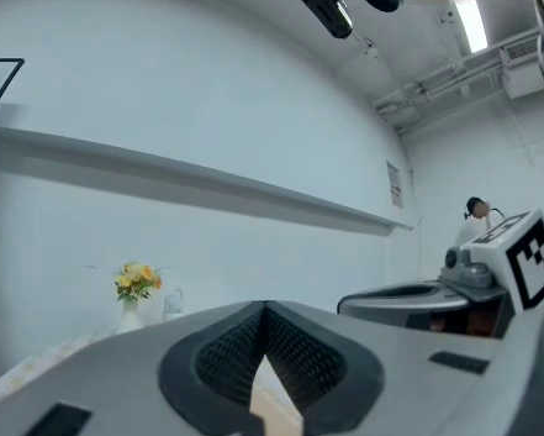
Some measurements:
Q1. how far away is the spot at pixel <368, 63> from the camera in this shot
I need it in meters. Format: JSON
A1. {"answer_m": 1.354}

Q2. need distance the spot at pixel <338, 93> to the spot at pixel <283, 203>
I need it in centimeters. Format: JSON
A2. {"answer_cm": 120.2}

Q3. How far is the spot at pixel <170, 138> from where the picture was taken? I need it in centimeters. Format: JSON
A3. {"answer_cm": 62.7}

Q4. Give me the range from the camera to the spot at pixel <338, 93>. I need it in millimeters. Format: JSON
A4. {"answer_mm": 1406}

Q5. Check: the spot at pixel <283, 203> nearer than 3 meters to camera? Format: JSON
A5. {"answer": true}

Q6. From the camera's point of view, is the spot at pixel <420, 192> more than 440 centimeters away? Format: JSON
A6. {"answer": false}

